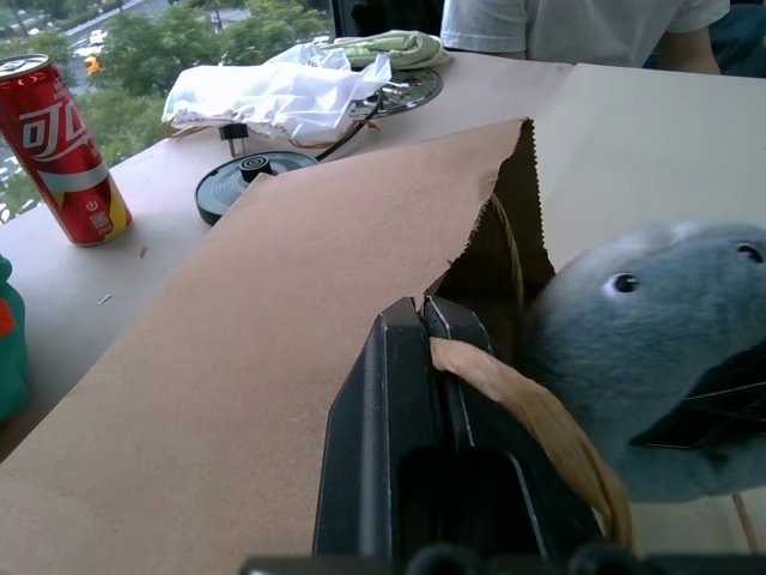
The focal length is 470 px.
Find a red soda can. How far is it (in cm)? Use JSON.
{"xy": [60, 151], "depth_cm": 36.0}
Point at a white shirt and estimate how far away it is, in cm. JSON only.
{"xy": [576, 23], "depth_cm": 74.8}
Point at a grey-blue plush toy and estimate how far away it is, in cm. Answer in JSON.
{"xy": [646, 347], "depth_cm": 11.1}
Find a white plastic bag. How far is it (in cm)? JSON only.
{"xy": [280, 89], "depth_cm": 51.0}
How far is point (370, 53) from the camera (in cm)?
63.0
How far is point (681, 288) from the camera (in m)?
0.110
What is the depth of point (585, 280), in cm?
12.6
